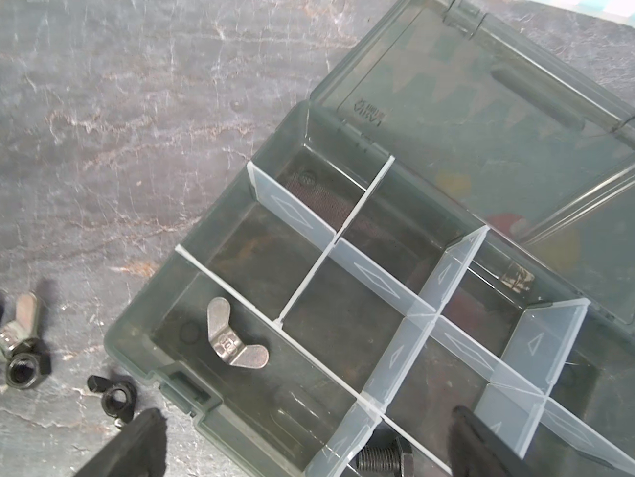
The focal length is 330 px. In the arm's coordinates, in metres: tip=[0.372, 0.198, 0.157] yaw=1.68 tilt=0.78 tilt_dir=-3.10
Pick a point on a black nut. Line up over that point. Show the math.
Black nut: pixel (29, 365)
Spot straight below the gripper: (294, 392)
Error right in the picture ≈ -0.182 m
Error up in the picture ≈ 0.014 m
Picture right, in the arm's axes = (cos(yaw), sin(yaw)) = (cos(1.68), sin(1.68)) = (-0.109, 0.994)
Picture up, in the arm's axes = (-sin(yaw), cos(yaw)) = (-0.994, -0.109)
Move = error right × picture right + error up × picture up = -0.182 × (-0.109, 0.994) + 0.014 × (-0.994, -0.109) = (0.006, -0.182) m
Goal = tip + move = (0.372, 0.198) + (0.006, -0.182) = (0.378, 0.016) m
Distance to move = √(0.006² + (-0.182)²) = 0.182 m
Already lined up (within 0.02 m)? 0.182 ≥ 0.02, so no
